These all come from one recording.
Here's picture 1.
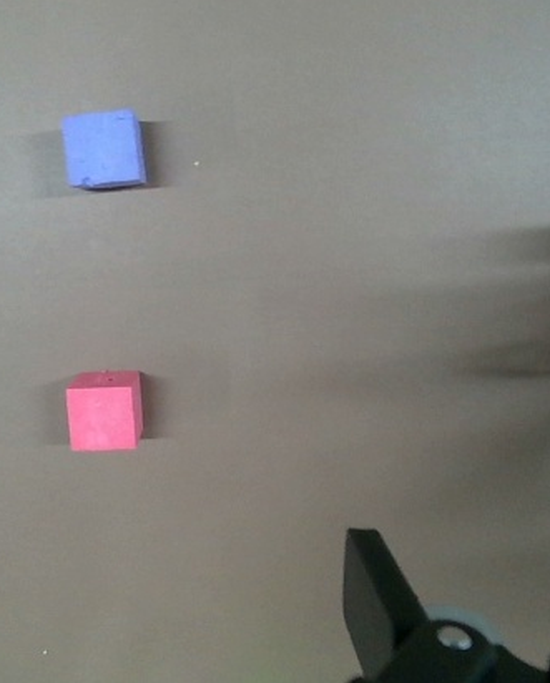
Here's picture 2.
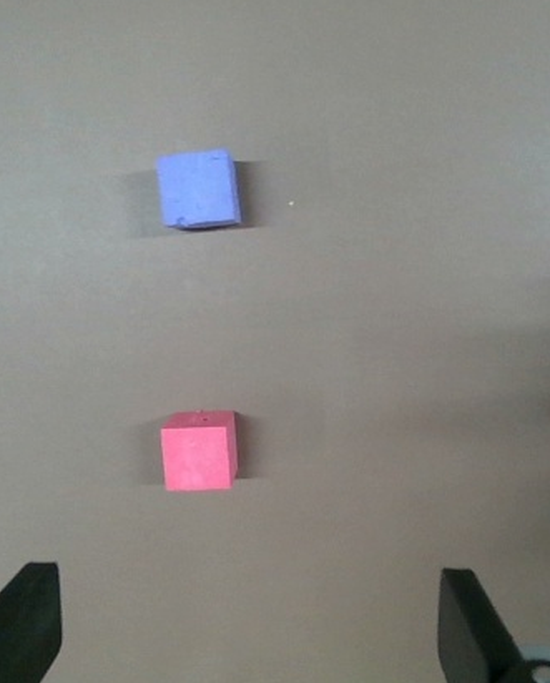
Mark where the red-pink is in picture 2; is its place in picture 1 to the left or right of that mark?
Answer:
left
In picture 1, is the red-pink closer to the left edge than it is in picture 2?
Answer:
yes
